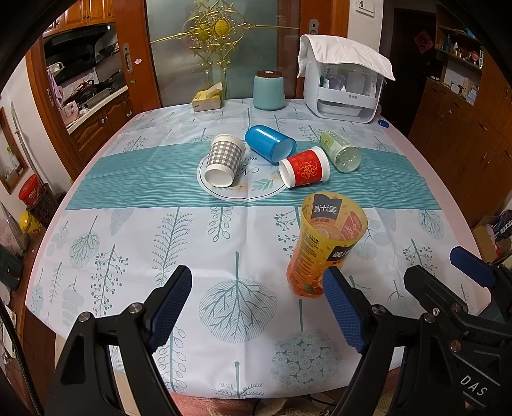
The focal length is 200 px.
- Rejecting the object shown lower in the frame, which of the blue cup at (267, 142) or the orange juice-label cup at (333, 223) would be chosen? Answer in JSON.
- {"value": "the blue cup"}
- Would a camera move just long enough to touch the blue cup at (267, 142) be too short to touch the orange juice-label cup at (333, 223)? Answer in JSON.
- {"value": "no"}
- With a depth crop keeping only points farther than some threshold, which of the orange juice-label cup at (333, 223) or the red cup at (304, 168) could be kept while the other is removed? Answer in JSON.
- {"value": "the red cup"}
